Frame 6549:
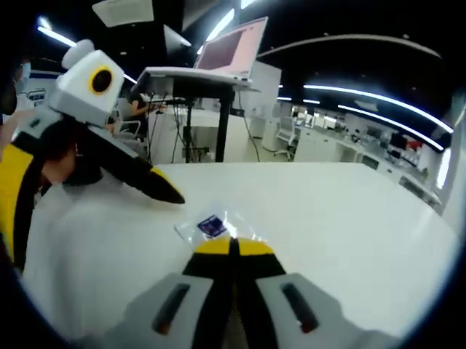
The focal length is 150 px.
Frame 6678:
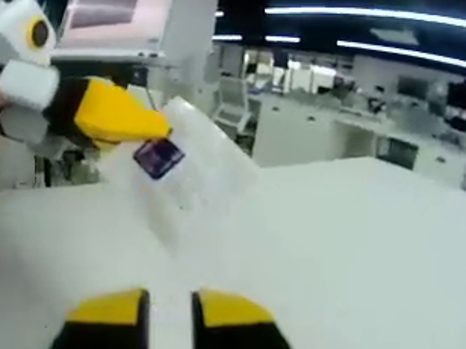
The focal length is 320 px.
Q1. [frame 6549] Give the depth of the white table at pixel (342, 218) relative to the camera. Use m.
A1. About 0.169 m

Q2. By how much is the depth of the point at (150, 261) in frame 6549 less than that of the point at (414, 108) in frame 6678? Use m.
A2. 4.356 m

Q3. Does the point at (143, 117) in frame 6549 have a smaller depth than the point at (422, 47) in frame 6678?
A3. Yes

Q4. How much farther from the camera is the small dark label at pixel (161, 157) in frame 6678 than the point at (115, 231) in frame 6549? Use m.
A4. 0.056 m

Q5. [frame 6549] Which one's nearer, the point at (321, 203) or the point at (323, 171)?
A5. The point at (321, 203)

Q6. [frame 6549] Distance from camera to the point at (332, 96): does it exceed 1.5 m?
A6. Yes

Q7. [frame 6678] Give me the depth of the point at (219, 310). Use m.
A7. About 0.100 m

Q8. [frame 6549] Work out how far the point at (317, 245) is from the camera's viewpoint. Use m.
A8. About 0.126 m

